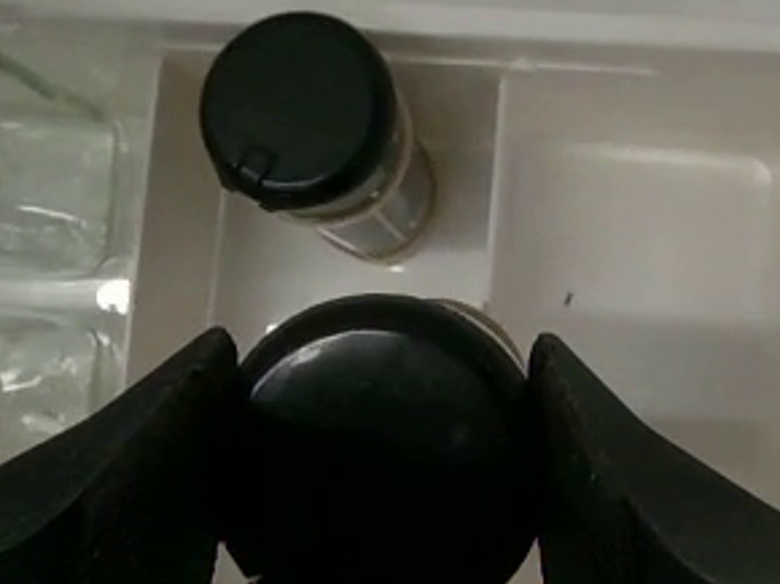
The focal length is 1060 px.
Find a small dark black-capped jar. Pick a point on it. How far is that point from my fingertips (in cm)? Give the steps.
Where the fingertips would meet: pixel (380, 357), depth ~ 14.9 cm
Small dark black-capped jar: pixel (305, 119), depth ~ 21.3 cm
Ahead = object depth - fingertip depth = 21.3 - 14.9 = 6.4 cm
Right of the fingertips ~ -1.8 cm
Down from the fingertips ~ -3.9 cm
Total distance = sqrt(ahead**2 + right**2 + down**2) = sqrt(6.4**2 + (-1.8)**2 + (-3.9)**2) = 7.7 cm
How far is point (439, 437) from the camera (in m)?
0.13
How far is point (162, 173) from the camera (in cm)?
26.8
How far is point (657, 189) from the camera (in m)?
0.31
